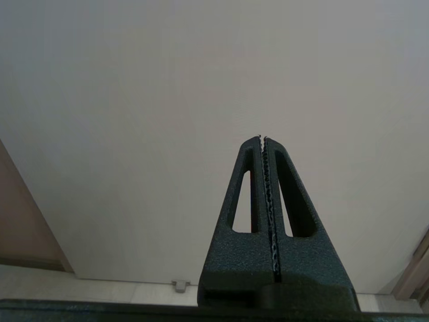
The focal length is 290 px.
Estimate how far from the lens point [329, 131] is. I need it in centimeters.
48.3 cm
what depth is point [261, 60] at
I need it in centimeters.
43.0 cm
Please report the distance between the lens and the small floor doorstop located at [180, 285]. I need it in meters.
0.822 m
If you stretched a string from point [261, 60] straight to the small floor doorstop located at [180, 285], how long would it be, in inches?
26.0 in
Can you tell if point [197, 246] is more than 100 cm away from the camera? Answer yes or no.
No
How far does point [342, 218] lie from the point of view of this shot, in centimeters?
60.5 cm
